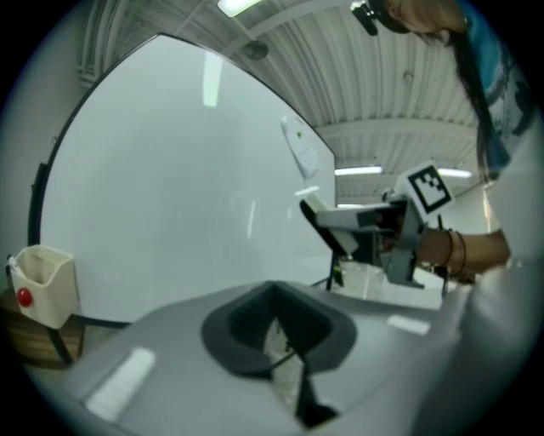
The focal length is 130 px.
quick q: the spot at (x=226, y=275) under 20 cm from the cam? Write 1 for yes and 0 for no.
0
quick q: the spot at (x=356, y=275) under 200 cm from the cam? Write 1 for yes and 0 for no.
0
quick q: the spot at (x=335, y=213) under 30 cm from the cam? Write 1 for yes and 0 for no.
1
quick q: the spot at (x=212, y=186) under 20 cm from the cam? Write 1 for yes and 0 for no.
0
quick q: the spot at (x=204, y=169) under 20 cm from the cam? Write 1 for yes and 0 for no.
0
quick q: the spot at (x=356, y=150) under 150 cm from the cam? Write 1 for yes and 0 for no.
0
